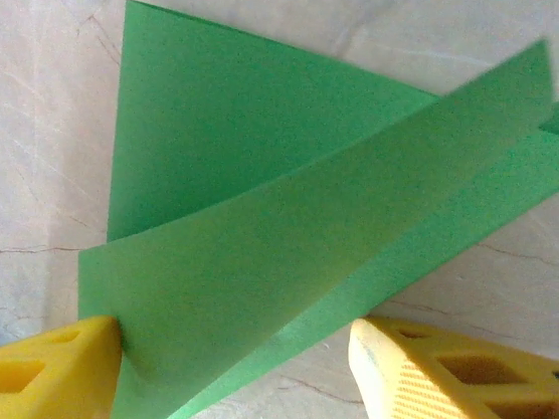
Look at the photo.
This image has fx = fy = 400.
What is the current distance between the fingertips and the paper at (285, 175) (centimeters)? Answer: 4.2
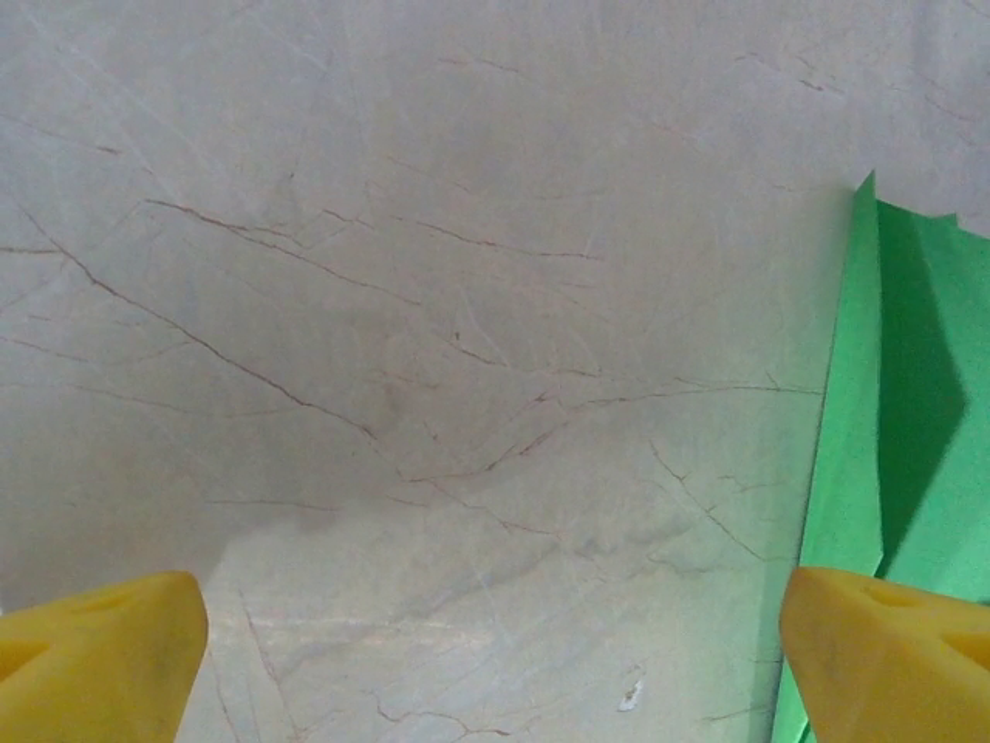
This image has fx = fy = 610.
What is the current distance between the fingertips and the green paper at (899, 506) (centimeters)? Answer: 15.9
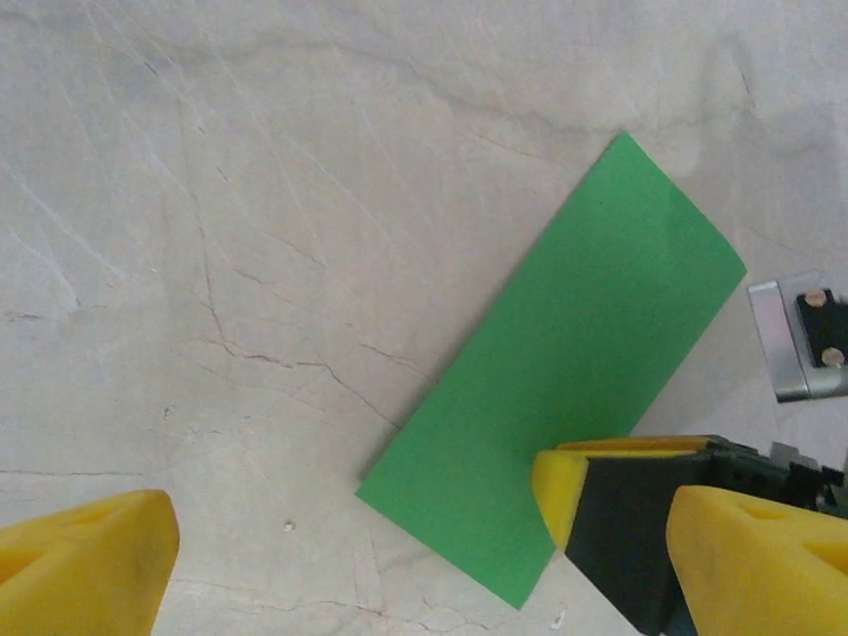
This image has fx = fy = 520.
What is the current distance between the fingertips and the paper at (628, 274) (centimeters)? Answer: 19.1
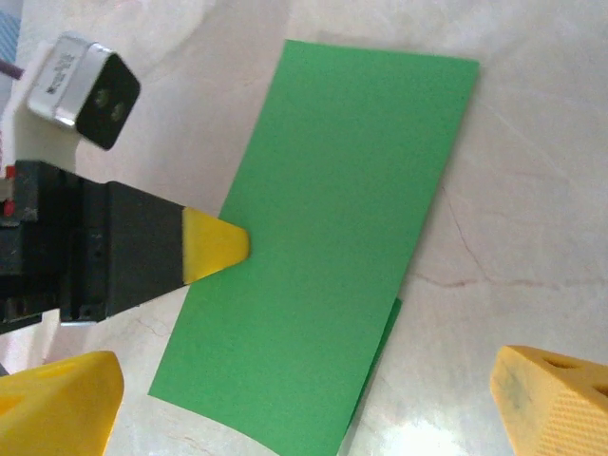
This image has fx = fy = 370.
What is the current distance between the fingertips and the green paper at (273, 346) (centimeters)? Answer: 11.3
